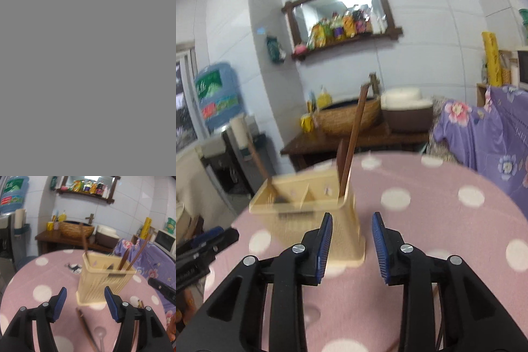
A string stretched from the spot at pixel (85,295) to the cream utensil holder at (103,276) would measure 0.082 m.
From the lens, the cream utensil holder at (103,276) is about 0.177 m away.
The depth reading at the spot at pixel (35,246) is 0.775 m.
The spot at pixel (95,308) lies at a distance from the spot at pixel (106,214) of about 1.153 m.
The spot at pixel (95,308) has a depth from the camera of 0.250 m.
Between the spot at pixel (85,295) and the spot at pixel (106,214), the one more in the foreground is the spot at pixel (85,295).
